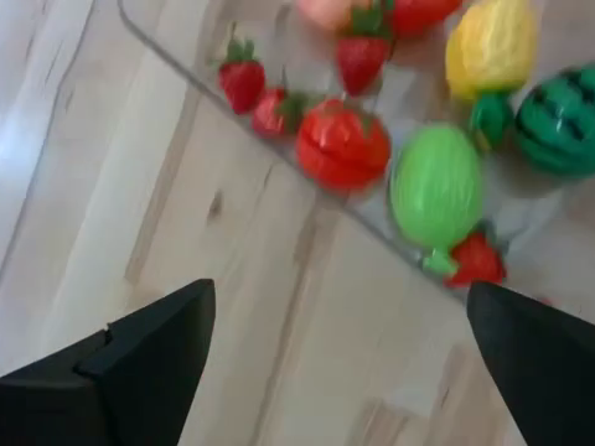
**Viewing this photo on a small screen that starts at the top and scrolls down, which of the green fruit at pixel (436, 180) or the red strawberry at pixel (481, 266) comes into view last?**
the red strawberry

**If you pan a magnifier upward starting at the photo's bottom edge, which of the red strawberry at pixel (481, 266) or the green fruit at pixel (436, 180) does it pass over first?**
the red strawberry

